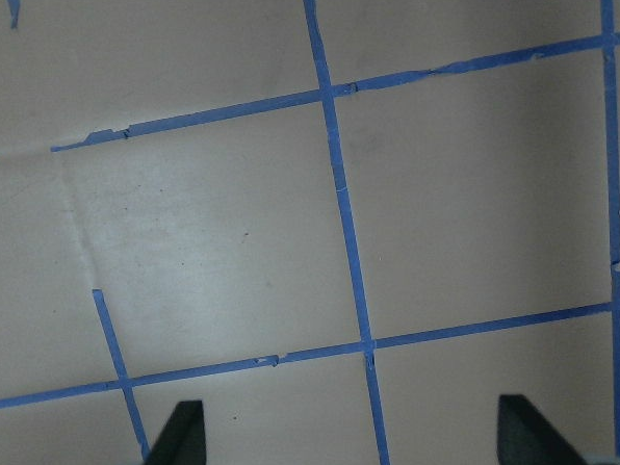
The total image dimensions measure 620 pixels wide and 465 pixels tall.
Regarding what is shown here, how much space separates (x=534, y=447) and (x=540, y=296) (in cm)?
36.9

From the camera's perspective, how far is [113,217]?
445 millimetres

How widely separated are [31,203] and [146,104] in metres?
0.14

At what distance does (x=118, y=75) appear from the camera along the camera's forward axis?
1.361ft

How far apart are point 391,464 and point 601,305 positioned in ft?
0.87

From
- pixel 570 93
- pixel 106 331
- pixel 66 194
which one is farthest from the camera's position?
pixel 106 331

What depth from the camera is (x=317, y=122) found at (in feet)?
1.38

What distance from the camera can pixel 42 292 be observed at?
1.523 feet

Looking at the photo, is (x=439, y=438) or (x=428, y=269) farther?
(x=439, y=438)

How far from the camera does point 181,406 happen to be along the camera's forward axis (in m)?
0.14

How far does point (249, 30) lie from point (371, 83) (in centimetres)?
11.2

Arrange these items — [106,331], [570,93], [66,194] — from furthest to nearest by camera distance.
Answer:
[106,331] > [66,194] > [570,93]

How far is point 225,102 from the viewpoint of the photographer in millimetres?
418

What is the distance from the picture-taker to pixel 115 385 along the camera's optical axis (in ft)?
1.60

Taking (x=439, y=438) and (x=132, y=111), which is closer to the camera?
(x=132, y=111)

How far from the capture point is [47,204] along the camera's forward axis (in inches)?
17.44

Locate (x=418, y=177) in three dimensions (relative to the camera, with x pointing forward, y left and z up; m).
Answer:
(0.430, -0.097, 0.049)

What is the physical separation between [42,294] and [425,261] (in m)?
0.37

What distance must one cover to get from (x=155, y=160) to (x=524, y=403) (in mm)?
374

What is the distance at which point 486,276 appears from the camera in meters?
0.45

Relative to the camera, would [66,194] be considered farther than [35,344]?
No

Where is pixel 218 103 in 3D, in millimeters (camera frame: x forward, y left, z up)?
(419, 79, 112)

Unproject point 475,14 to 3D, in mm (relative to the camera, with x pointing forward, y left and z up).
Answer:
(396, -137, 181)
